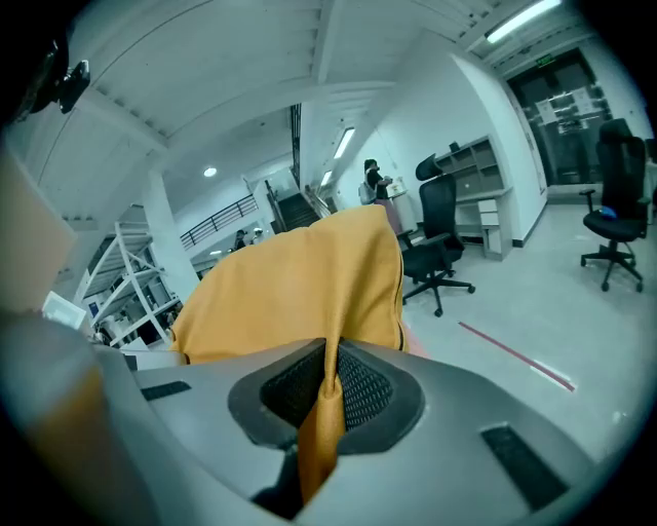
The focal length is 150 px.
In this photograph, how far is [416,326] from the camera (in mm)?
1111

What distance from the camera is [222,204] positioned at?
606.5 centimetres

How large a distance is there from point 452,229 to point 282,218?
5217mm

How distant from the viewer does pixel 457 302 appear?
3.547 ft

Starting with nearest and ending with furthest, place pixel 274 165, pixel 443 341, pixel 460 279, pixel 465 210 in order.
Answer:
1. pixel 443 341
2. pixel 460 279
3. pixel 465 210
4. pixel 274 165

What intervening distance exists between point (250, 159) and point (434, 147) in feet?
22.941

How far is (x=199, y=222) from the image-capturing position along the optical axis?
222.12 inches

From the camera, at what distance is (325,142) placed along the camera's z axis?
303.0 cm

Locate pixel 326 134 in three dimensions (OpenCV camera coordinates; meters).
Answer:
(-0.037, -2.686, 2.707)

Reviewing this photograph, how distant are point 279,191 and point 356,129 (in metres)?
5.230

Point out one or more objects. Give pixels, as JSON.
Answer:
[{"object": "pillow", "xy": [298, 283]}]

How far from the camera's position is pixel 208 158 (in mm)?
4389

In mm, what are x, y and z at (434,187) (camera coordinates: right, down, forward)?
(897, -636, 1092)

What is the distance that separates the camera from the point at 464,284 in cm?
109.5

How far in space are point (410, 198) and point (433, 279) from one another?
2009 millimetres

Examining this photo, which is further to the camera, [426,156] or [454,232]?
[426,156]

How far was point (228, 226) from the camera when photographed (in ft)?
19.734

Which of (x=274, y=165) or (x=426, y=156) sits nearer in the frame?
(x=426, y=156)
